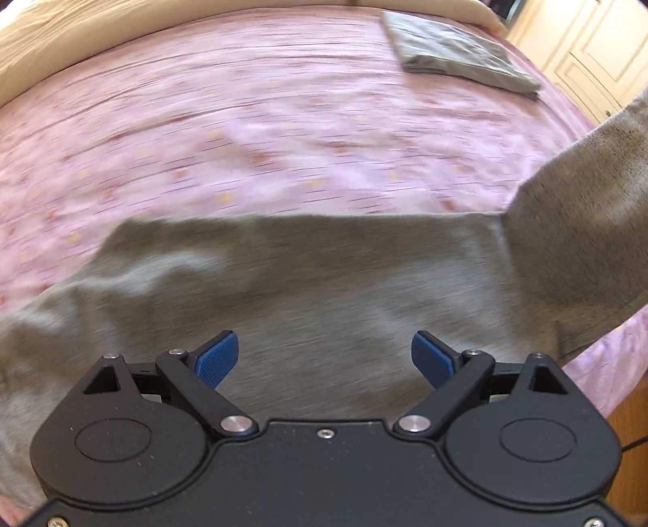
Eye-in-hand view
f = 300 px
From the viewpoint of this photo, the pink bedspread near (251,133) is 29.7 cm away.
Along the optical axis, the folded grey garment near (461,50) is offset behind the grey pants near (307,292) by 18.7 cm.
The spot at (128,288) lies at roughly 18.9 cm from the camera.
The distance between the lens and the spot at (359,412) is 20.7 cm.
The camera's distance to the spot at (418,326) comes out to 23.3 cm.
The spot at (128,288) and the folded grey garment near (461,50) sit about 61.8 cm from each other.
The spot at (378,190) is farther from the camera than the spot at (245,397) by 8.9 cm.
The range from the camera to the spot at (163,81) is 32.7 cm.
